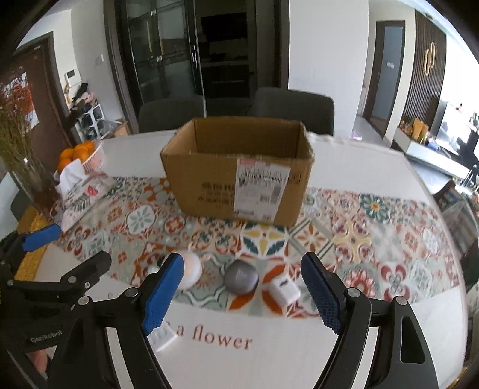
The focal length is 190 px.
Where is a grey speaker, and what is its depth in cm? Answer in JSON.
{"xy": [241, 278], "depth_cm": 25.8}
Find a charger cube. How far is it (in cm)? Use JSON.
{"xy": [283, 292], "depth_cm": 22.5}
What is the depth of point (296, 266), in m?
0.293
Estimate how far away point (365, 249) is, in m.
0.299
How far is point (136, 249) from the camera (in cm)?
32.4
